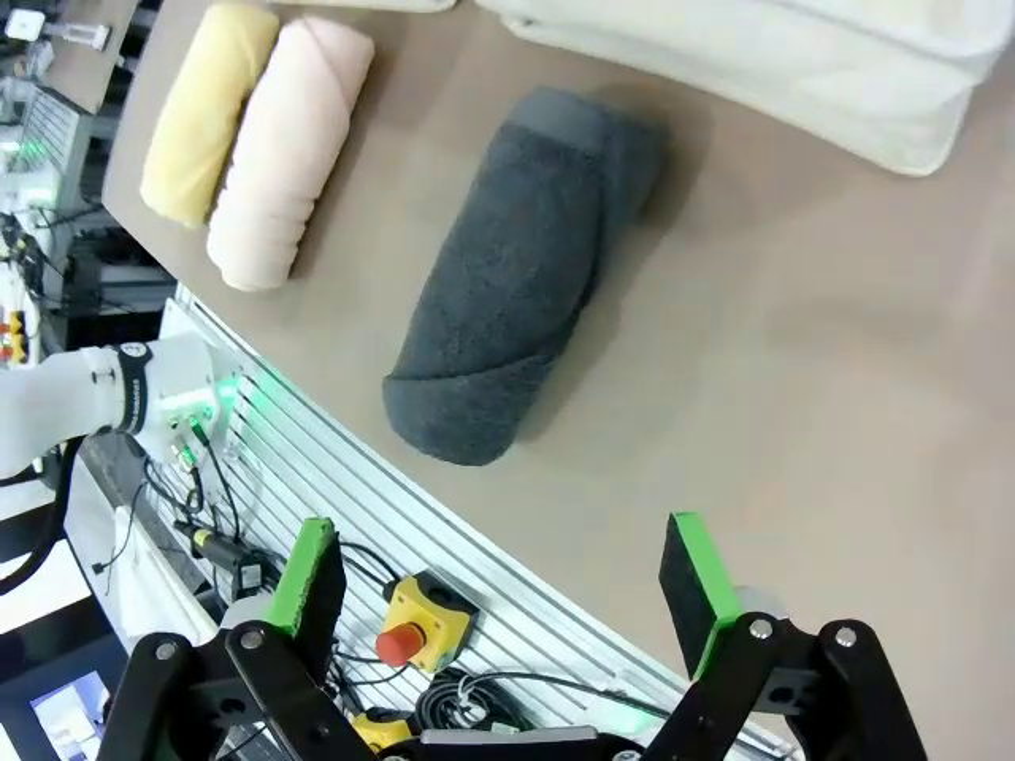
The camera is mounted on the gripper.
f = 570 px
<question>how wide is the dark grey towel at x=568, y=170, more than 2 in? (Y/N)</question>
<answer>Y</answer>
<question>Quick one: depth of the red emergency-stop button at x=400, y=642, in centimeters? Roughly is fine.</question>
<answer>51</answer>
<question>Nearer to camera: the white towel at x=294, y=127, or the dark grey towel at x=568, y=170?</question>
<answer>dark grey towel</answer>
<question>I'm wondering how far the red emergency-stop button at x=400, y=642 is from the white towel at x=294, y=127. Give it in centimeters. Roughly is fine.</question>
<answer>46</answer>
